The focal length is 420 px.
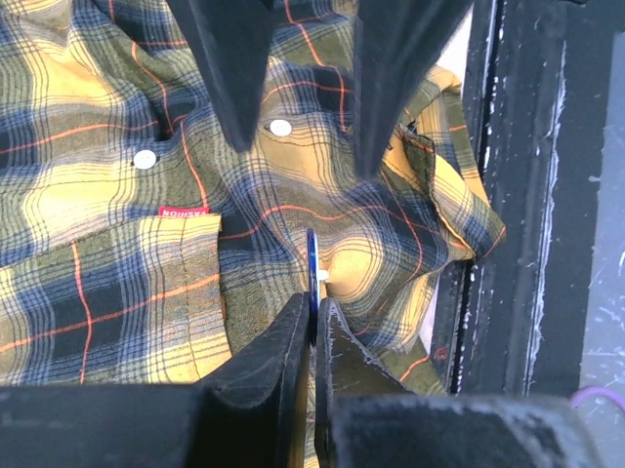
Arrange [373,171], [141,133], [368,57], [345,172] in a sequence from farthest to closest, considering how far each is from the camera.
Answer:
[141,133]
[345,172]
[373,171]
[368,57]

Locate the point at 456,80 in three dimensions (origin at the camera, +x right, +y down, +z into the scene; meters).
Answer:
(0.114, -0.121, 0.325)

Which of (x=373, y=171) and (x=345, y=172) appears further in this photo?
(x=345, y=172)

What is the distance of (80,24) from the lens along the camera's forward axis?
0.280 meters

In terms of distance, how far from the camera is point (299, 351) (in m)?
0.097

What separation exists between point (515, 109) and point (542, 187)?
0.072 metres

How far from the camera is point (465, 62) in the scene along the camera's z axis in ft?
1.169

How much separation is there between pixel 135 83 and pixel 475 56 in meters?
0.275

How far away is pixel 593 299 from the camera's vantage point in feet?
1.145

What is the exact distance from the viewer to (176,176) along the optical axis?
25.3cm

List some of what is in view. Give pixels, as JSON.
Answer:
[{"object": "thin blue brooch", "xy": [312, 263]}]

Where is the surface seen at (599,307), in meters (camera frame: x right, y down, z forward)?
(0.249, 0.064, 0.349)

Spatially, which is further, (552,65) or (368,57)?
(552,65)

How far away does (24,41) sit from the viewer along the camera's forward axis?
28.4 cm

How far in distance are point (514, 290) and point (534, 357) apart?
0.190ft

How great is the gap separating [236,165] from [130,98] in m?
0.114

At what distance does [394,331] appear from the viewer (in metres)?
0.272

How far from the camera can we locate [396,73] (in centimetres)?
12.5
